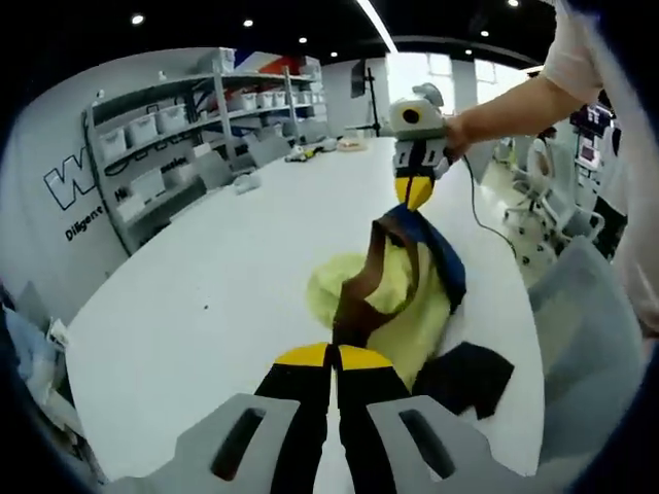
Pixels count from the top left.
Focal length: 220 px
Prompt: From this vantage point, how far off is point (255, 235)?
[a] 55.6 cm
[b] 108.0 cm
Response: [a] 55.6 cm

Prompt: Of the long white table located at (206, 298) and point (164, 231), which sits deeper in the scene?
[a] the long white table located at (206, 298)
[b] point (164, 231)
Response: [b] point (164, 231)

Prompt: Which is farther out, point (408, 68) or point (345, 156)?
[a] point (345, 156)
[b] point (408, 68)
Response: [b] point (408, 68)

